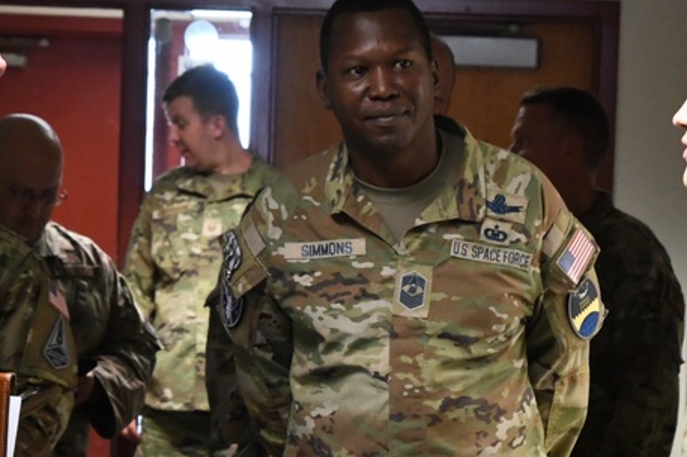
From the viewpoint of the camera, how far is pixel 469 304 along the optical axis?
2.41 meters

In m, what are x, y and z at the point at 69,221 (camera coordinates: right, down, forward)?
(-1.23, -0.03, 6.55)

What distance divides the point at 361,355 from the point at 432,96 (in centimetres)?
47

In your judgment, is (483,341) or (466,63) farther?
(466,63)

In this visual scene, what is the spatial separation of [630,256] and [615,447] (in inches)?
17.5

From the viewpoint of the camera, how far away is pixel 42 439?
3.17 m

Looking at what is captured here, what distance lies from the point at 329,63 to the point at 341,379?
568 millimetres

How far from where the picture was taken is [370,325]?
7.85 feet

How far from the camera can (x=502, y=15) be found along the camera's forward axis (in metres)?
5.10

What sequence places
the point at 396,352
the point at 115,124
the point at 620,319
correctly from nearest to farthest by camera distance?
the point at 396,352 < the point at 620,319 < the point at 115,124

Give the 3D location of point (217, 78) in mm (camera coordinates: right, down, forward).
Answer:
(-399, -472, 4642)

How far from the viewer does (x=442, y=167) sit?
256 cm

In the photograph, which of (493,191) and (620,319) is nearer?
(493,191)

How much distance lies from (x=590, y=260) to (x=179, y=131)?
2.34m

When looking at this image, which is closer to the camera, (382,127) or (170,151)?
(382,127)

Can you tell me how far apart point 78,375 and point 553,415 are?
1.37 meters

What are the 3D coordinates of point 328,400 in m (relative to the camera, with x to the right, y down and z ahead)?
(-0.02, 0.28, 2.39)

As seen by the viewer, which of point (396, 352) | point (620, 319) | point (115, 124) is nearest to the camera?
point (396, 352)

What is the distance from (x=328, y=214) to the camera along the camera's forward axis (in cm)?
249

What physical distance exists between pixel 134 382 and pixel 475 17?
2108 millimetres

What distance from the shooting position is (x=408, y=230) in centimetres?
245

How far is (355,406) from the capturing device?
93.2 inches

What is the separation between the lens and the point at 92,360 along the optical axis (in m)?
3.59
